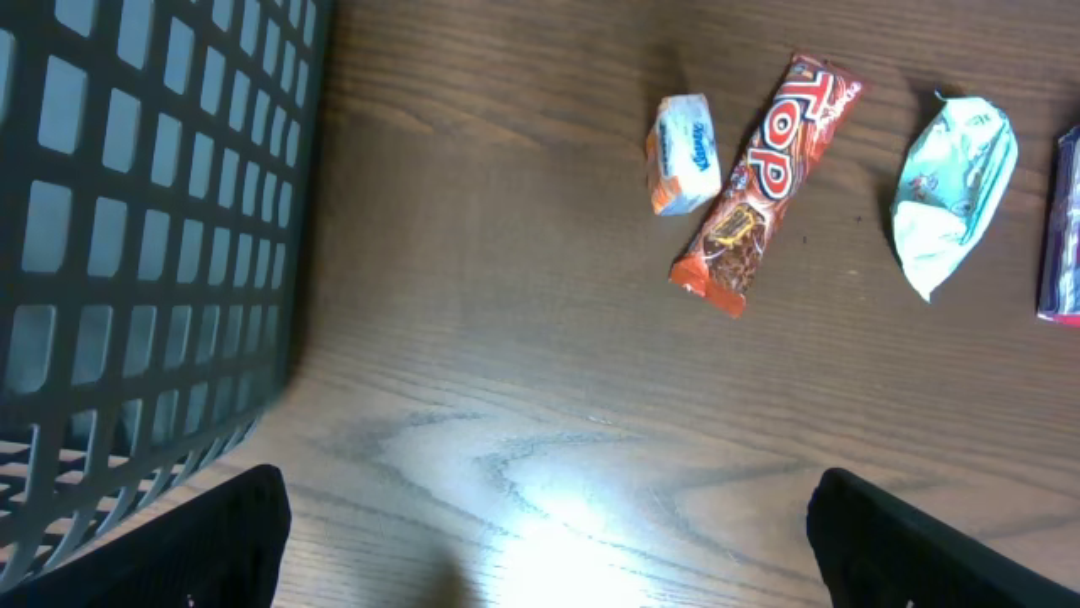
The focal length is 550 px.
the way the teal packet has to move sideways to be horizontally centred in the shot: left.
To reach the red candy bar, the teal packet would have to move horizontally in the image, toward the left.
